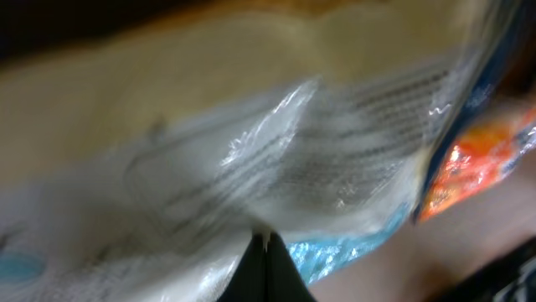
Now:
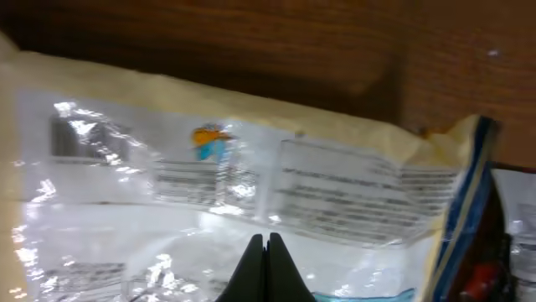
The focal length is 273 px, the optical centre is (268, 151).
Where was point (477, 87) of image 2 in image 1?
out of view
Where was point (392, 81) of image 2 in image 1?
out of view
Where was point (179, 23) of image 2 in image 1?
out of view
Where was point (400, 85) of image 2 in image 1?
out of view
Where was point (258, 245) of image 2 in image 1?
on the gripper
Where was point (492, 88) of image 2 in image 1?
out of view
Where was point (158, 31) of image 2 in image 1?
out of view
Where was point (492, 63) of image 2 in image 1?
out of view
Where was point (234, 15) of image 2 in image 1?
out of view
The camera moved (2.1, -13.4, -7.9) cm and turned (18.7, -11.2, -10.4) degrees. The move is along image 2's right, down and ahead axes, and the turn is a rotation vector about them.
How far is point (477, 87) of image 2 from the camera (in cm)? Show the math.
Same point in image 1: out of view, so can't triangulate
Depth: about 16.2 cm
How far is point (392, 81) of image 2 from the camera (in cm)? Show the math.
Same point in image 1: out of view, so can't triangulate
Depth: about 14.9 cm
